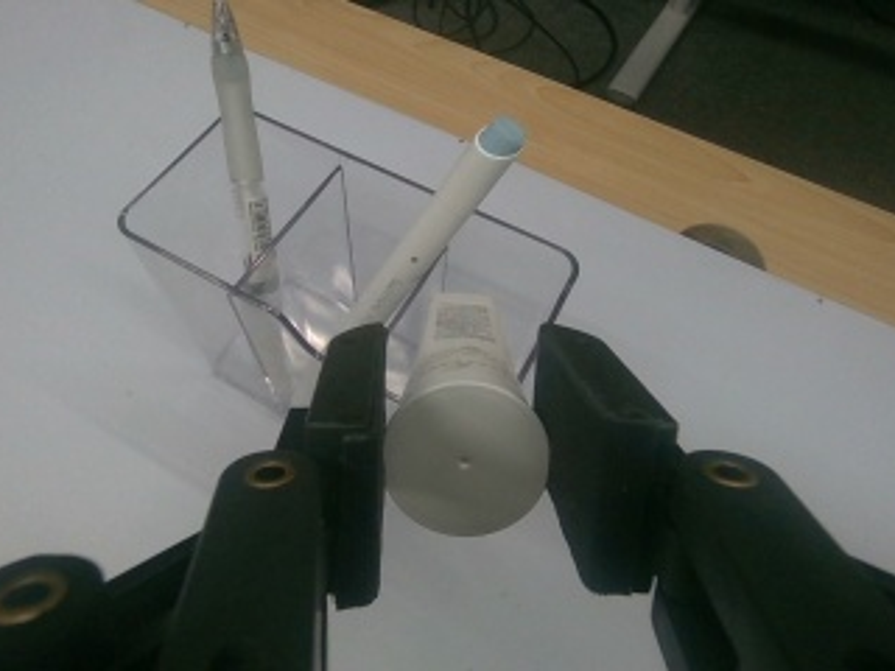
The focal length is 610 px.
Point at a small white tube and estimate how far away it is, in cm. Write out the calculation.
Pixel: (465, 448)
Opposite edges: (395, 415), (535, 415)
Size in the image = 535 - 395 = 140 px
Real size ≈ 2.0 cm
Distance = focal length * real size / size in the image = 610 * 2.0 / 140 = 8.7 cm
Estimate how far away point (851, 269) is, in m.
0.324
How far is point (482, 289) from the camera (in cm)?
19.2
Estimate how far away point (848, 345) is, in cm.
28.3
